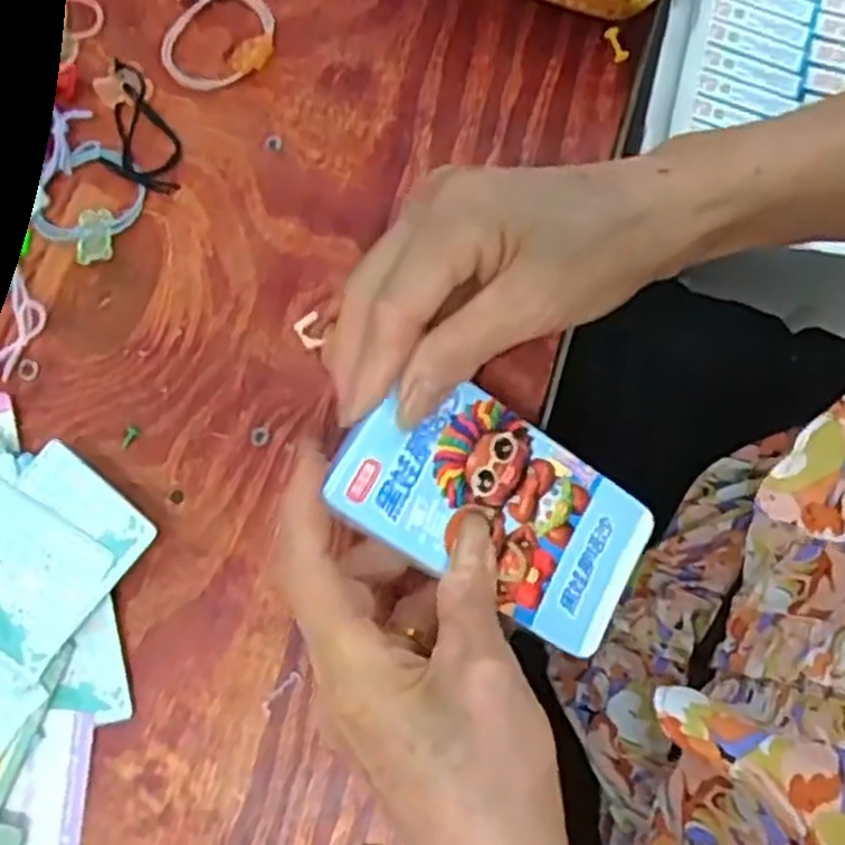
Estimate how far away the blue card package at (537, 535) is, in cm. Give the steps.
Endpoints: (351, 428), (622, 597)
True span ≈ 11.7 cm
Span in the image = sqrt((622 - 351)^2 + (597 - 428)^2) = 319 px
Focal length ≈ 850 px
Distance = focal length * true span / span in the image = 850 * 11.7 / 319 = 31.2 cm
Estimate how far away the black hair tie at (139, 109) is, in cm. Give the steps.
Endpoints: (136, 67), (128, 180)
True span ≈ 5.4 cm
Span in the image = sqrt((136 - 128)^2 + (180 - 67)^2) = 113 px
Distance = focal length * true span / span in the image = 850 * 5.4 / 113 = 40.6 cm
